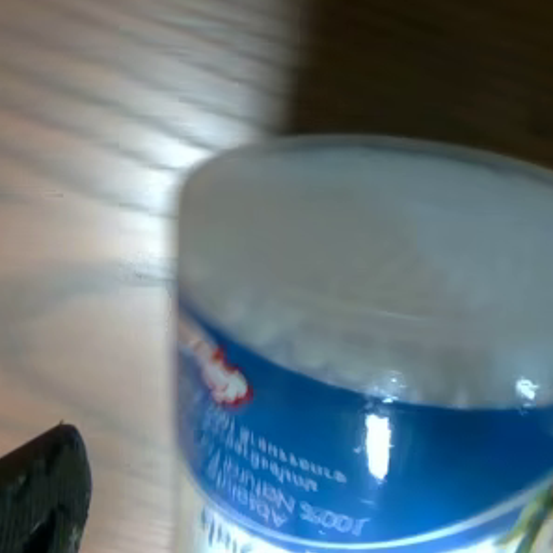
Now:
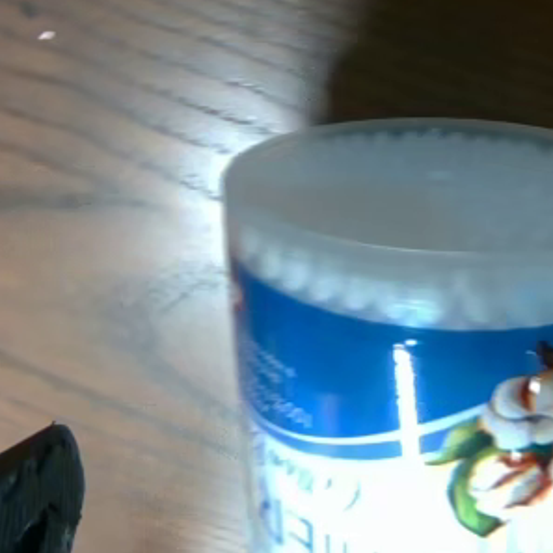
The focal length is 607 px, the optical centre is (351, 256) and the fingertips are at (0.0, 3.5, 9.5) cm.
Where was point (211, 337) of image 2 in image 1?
[94, 342]
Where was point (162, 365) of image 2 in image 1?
[38, 374]
